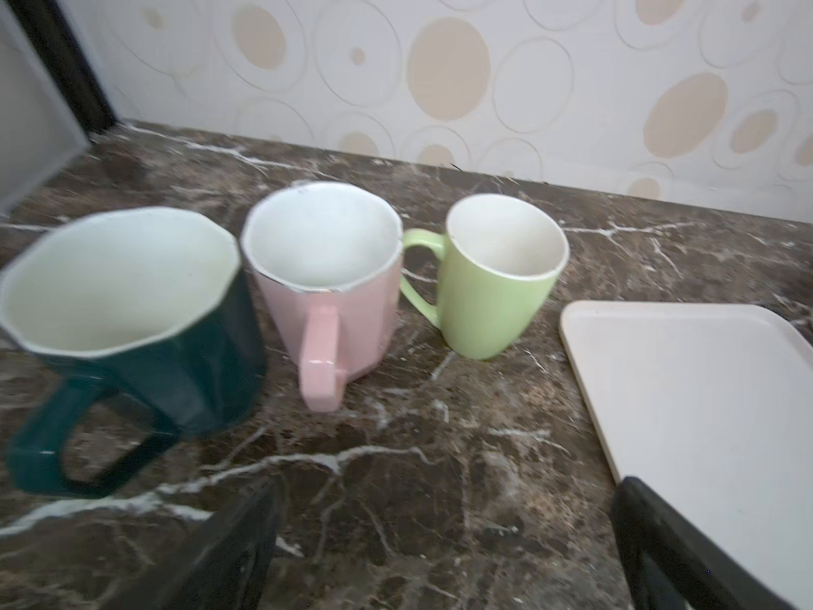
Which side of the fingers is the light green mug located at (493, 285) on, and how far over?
32 mm to the right
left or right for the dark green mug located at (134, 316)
left
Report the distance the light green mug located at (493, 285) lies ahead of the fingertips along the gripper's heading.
128 mm
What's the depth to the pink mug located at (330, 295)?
163 mm
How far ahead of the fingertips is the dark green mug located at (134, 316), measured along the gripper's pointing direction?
108 mm
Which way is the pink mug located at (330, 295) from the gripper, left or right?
left
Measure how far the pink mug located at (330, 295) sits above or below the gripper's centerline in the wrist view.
19 mm up
